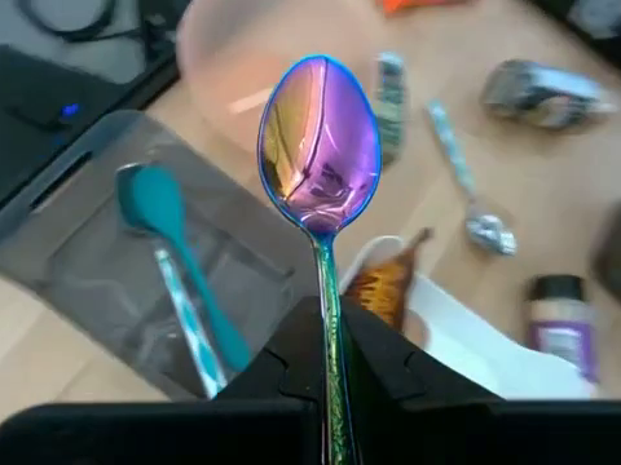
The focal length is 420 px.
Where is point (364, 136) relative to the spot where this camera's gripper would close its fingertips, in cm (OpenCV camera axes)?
(1.2, -4.6, 0.5)

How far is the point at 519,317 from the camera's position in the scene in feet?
1.360

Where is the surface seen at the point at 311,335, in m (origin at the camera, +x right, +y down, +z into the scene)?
(0.000, 0.020, 0.081)

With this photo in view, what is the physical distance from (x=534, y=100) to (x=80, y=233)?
449 millimetres

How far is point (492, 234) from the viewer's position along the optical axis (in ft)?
1.353

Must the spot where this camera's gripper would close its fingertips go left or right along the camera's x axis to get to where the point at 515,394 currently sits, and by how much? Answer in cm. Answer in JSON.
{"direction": "right", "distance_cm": 17.2}

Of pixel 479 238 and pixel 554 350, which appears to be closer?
pixel 554 350

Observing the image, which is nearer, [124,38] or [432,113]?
[124,38]

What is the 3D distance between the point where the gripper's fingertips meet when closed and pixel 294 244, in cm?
26.4

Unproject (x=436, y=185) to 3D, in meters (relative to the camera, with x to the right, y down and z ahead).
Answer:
(0.127, -0.048, 0.434)

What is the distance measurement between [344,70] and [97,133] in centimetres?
29.9

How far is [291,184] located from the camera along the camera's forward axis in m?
0.110

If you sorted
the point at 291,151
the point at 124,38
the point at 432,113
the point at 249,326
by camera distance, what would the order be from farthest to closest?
the point at 432,113
the point at 124,38
the point at 249,326
the point at 291,151

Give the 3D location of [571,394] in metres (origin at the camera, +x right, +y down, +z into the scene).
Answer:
(0.191, 0.119, 0.317)

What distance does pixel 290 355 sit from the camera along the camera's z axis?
0.234 ft

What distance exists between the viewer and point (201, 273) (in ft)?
1.114

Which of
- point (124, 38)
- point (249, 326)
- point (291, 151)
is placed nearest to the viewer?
point (291, 151)

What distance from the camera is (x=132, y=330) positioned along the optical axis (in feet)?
1.029

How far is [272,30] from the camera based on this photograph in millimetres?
410

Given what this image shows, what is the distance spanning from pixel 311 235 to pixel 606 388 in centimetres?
44.5

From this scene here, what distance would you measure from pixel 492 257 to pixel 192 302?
11.53 inches

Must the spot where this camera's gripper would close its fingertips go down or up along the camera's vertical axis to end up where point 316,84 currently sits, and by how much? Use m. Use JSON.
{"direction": "up", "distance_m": 0.060}

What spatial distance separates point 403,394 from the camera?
6.0cm

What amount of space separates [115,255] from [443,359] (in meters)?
0.292

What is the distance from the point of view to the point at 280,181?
4.37 inches

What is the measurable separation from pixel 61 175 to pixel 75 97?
0.075m
